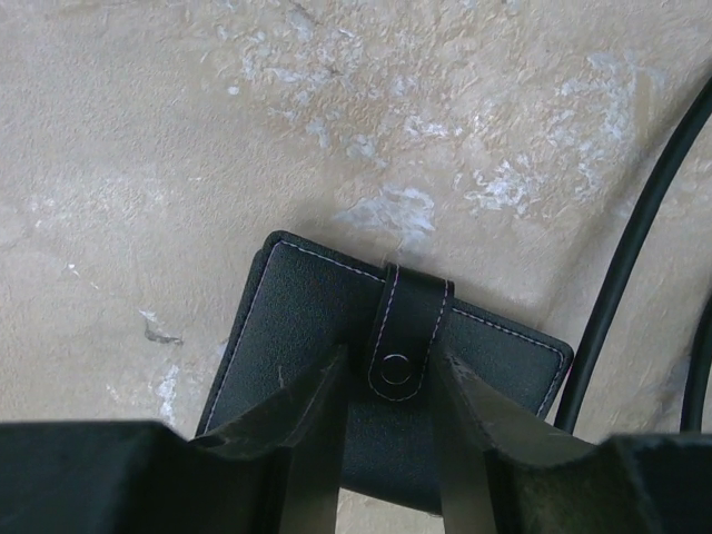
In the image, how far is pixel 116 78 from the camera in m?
0.150

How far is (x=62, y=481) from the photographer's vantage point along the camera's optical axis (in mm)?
32

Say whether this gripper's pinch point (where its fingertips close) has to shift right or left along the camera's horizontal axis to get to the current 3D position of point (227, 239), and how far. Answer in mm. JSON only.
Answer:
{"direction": "left", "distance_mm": 52}

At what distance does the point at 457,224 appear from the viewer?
0.524 ft

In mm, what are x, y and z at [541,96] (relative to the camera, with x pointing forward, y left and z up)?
(150, -59, 55)

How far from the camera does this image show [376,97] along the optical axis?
15.1 centimetres

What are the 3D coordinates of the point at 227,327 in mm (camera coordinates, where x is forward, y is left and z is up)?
(168, 43, -21)

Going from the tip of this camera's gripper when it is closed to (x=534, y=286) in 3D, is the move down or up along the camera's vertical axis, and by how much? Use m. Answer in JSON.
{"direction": "up", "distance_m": 0.021}

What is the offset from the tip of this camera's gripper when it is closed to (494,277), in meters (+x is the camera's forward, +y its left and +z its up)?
(0.016, -0.038, 0.025)

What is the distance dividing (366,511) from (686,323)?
0.140 m

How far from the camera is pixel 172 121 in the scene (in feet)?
0.501

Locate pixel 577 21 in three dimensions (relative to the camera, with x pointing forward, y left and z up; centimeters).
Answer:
(14.5, -6.9, 7.6)

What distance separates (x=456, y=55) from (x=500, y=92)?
0.018m

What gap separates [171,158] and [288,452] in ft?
0.386

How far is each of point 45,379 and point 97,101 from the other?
0.313 feet

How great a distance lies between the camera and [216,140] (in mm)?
154

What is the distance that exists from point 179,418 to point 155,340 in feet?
0.099

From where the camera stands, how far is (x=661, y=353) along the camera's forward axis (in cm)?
17.0

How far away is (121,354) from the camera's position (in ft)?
0.559

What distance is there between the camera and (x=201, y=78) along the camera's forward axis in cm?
15.0

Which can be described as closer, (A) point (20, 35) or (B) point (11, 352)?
(A) point (20, 35)

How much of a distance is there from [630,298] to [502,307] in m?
0.047

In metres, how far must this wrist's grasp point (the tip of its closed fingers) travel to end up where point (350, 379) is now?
0.014
